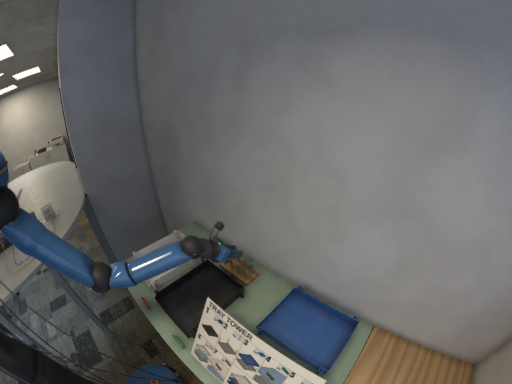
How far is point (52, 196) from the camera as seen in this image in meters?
1.164

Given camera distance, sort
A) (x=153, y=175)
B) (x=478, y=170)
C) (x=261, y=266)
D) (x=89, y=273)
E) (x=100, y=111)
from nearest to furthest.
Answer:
(x=478, y=170) < (x=89, y=273) < (x=261, y=266) < (x=100, y=111) < (x=153, y=175)

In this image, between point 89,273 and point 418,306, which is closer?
point 89,273

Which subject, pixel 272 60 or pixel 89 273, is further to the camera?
pixel 272 60

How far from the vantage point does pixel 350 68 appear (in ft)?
1.493

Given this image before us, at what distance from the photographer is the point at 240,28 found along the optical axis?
0.601 meters

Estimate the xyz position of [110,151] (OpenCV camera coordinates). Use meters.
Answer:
(-1.036, -0.288, 1.279)

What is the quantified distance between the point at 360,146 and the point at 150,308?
40.16 inches

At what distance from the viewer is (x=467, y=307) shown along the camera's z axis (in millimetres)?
398

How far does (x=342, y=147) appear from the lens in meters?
0.565

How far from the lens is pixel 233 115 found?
0.792m

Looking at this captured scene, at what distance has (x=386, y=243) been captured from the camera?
0.571 metres

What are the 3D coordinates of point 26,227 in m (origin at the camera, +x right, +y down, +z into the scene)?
(-0.567, 0.088, 0.311)

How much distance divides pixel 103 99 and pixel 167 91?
54.4 centimetres

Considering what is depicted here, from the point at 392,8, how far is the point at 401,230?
1.961 feet

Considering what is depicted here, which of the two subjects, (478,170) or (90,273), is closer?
(478,170)

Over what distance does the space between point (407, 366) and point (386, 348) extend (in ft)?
0.433

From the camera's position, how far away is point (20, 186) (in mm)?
1341

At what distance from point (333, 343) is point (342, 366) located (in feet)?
0.350

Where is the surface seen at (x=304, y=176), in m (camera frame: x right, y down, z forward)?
(0.158, -0.051, 0.691)

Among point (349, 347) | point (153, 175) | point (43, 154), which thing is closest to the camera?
point (349, 347)

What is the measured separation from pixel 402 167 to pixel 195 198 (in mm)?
1084

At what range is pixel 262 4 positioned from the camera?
1.671 ft
